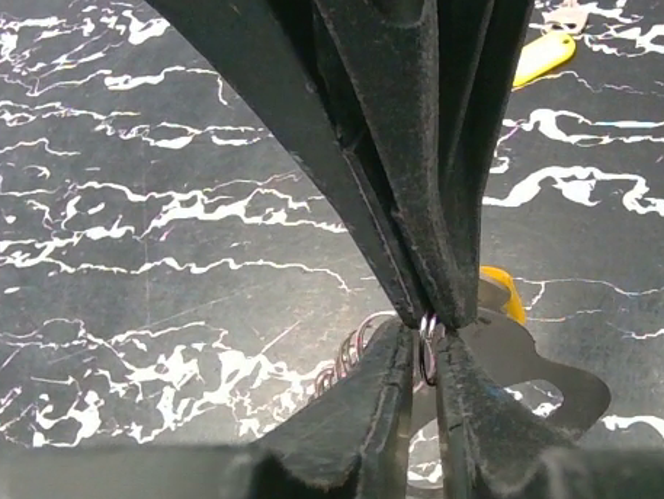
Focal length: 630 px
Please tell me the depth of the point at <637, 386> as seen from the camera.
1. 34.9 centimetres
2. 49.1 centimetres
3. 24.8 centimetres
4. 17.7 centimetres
3.

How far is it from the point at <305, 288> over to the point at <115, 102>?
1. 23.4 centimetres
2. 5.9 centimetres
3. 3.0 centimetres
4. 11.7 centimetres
1.

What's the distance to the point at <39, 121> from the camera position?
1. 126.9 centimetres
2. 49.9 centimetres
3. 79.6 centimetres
2.

